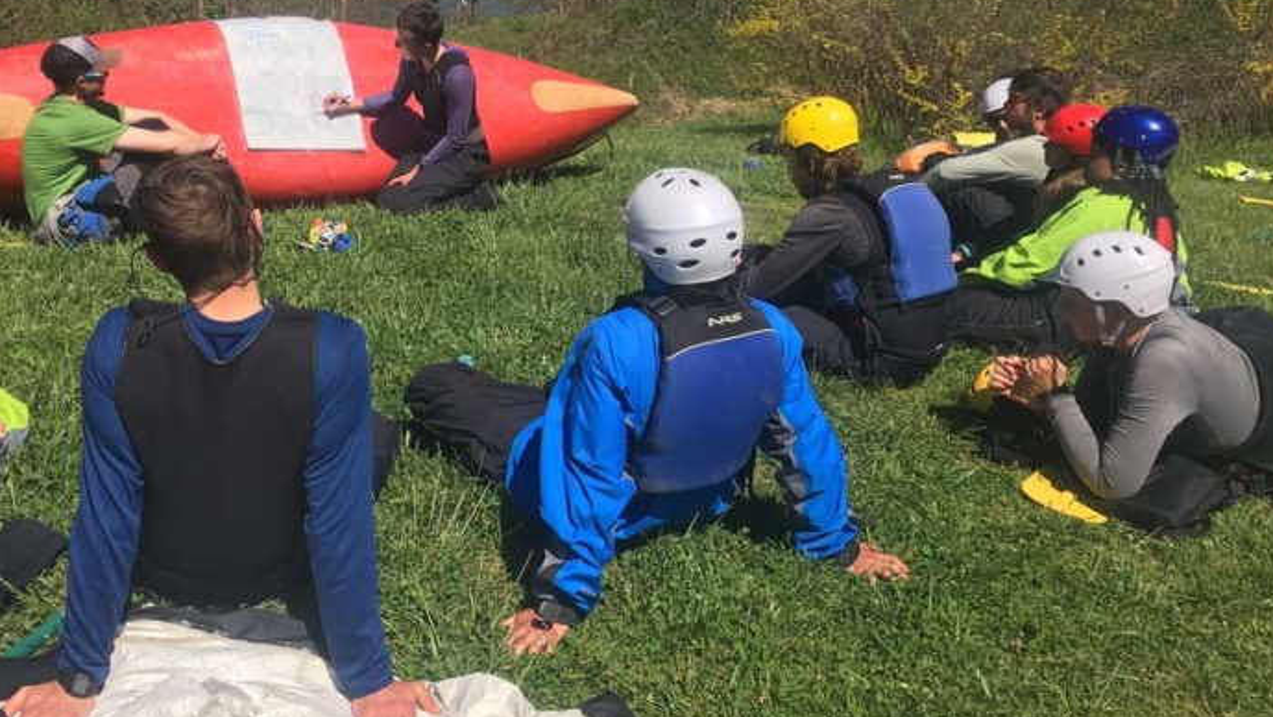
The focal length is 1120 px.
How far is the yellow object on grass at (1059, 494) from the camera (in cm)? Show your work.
Opposite edges: (1028, 475), (1101, 524)
True span ≈ 28.2 cm
Span in the image = sqrt((1101 - 1028)^2 + (524 - 475)^2) = 88 px
Distance = focal length * true span / span in the image = 1120 * 28.2 / 88 = 358.9 cm
